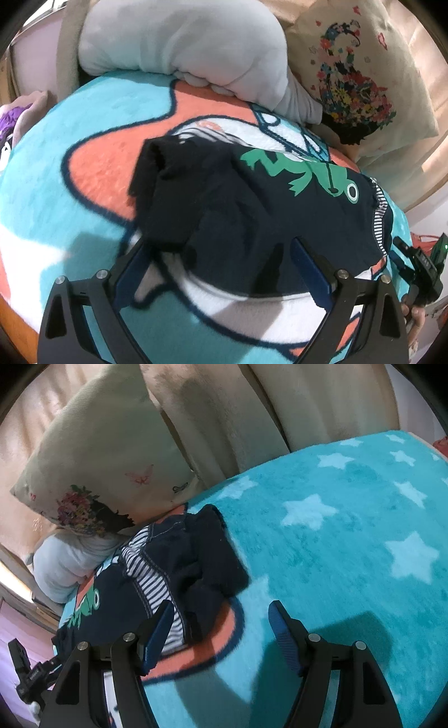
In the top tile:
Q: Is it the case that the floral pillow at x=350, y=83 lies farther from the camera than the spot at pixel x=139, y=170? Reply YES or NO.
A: YES.
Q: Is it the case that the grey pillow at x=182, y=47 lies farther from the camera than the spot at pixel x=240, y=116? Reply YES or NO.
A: NO.
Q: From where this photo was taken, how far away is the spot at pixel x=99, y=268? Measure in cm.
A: 8.8
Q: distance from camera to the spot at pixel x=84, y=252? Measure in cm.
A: 8.9
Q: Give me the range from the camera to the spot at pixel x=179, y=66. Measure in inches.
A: 7.7
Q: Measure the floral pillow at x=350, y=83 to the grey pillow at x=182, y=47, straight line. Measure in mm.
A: 242
